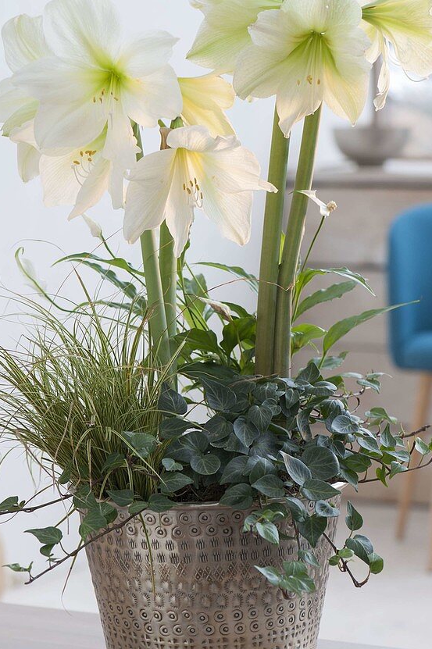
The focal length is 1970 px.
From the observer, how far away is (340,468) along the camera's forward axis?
1.41m

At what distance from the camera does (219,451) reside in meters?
1.42

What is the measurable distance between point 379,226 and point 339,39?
4.88m

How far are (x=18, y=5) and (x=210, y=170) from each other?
9.62 ft

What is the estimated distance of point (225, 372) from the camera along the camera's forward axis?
149cm

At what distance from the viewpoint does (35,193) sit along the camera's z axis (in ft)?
14.4

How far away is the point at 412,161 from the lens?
23.1 feet

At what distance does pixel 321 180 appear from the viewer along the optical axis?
20.4ft

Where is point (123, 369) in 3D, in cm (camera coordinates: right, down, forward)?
(-7, 3, 147)

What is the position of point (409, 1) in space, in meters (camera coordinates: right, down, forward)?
(0.13, -0.22, 1.33)

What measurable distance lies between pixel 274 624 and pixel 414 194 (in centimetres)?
472

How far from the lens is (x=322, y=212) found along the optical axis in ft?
4.40

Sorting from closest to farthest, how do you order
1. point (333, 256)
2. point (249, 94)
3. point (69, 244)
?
point (249, 94)
point (69, 244)
point (333, 256)

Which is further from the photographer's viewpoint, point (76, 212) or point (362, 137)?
point (362, 137)

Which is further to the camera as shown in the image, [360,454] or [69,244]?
[69,244]

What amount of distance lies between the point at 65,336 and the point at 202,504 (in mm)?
218

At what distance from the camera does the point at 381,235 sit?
20.0 feet

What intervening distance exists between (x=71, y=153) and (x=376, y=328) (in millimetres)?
4747

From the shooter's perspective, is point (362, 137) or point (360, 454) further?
point (362, 137)

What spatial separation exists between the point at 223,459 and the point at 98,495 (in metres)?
0.09

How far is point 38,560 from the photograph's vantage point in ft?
14.6

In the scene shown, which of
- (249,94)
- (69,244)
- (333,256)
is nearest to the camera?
(249,94)

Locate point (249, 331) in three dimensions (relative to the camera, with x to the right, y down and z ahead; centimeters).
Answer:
(3, 1, 155)
